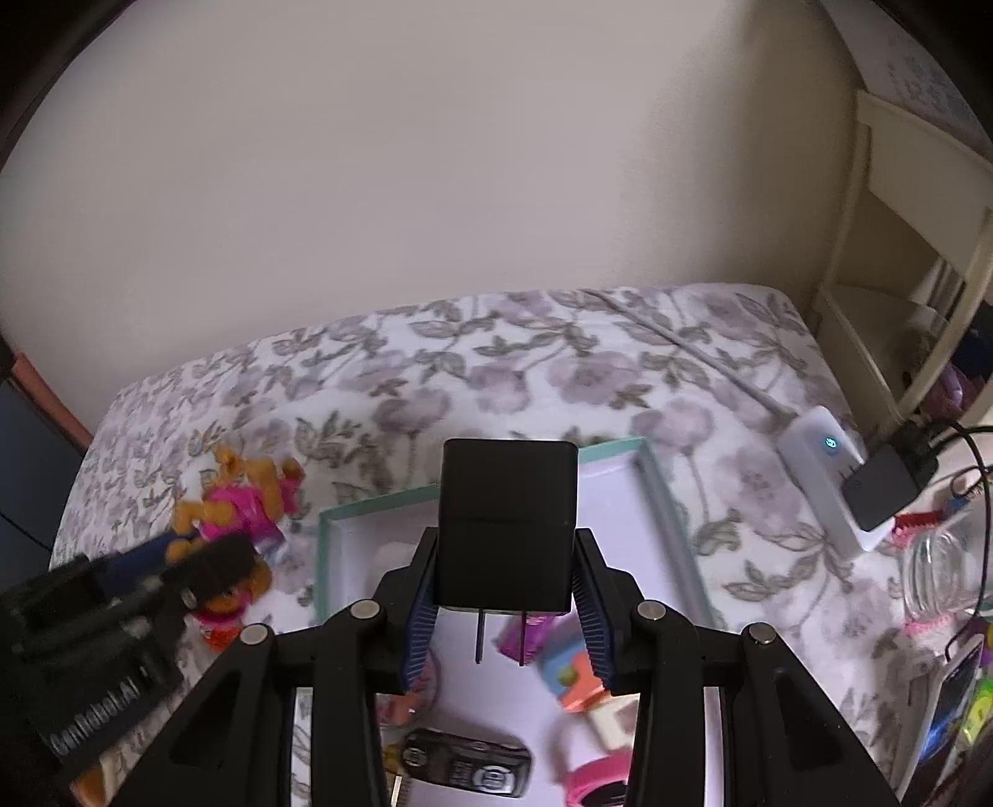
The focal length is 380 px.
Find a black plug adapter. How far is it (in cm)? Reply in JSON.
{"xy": [505, 525], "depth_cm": 10.4}
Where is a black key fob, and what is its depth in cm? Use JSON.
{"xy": [466, 764], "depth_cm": 14.0}
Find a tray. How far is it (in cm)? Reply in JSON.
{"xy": [673, 541], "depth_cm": 21.7}
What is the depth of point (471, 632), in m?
0.213
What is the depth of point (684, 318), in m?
0.334
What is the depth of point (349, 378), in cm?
36.3
